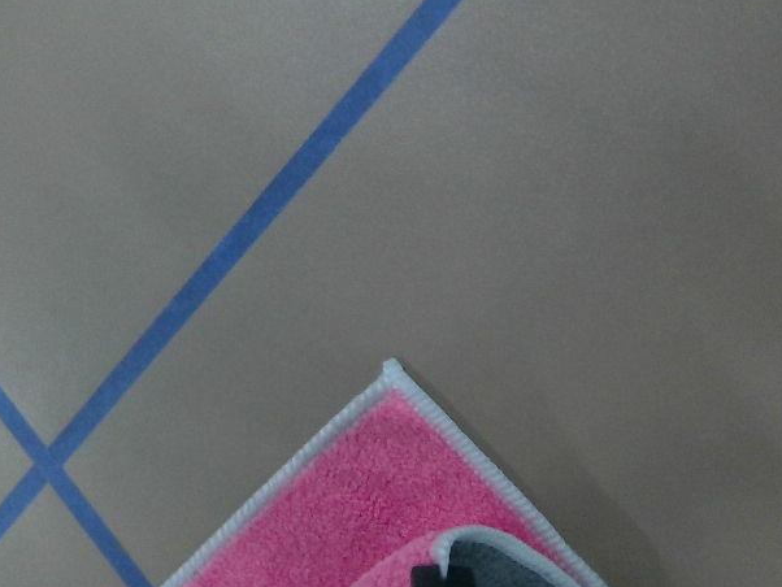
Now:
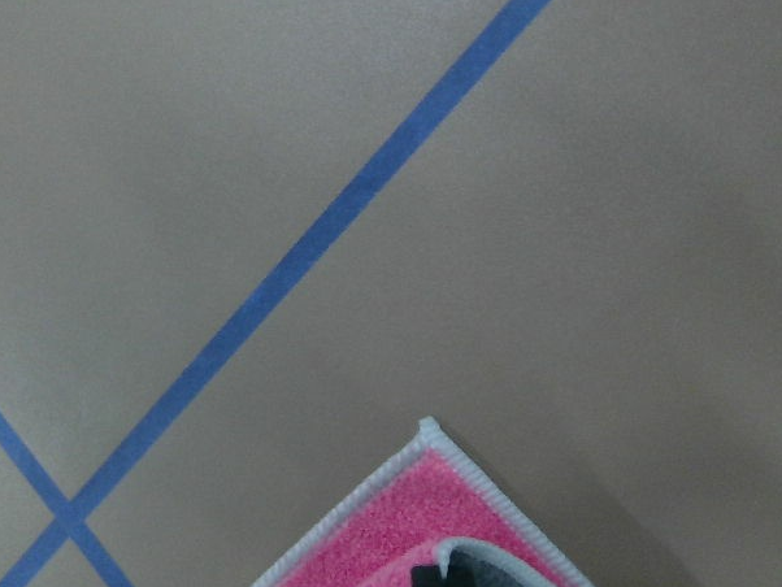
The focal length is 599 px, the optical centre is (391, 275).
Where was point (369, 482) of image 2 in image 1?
[334, 422]
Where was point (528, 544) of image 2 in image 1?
[487, 481]
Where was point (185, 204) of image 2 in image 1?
[157, 153]
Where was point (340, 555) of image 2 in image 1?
[307, 494]
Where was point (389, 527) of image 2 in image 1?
[353, 466]
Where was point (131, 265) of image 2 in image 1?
[106, 214]
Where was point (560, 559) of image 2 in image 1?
[518, 494]
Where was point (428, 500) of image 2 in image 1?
[390, 439]
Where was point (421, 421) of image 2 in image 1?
[385, 362]
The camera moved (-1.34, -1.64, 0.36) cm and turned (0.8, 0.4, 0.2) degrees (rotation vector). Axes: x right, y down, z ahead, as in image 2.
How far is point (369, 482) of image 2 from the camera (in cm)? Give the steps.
Match in image 1: (334, 422)
Lens distortion: small
Corrected for the turn = (334, 422) rotated by (-0.8, -0.4, -0.2) degrees = (330, 431)
Shift in y = 431 - 482 = -51 px
Pixels from centre = 431 - 275 = 156 px
Depth = (focal length · move down - pixels from centre · move ahead) / shift = (599 · (-1.64) - 156 · 0.36) / (-51) = (-982.36 - 56.16) / (-51) = -1038.52 / (-51) = 20.4 cm
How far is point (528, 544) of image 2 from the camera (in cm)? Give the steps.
Match in image 1: (487, 481)
Lens distortion: small
Corrected for the turn = (487, 481) rotated by (-0.8, -0.4, -0.2) degrees = (484, 490)
Shift in y = 490 - 544 = -54 px
Pixels from centre = 490 - 275 = 215 px
Depth = (focal length · move down - pixels from centre · move ahead) / shift = (599 · (-1.64) - 215 · 0.36) / (-54) = (-982.36 - 77.4) / (-54) = -1059.76 / (-54) = 19.6 cm
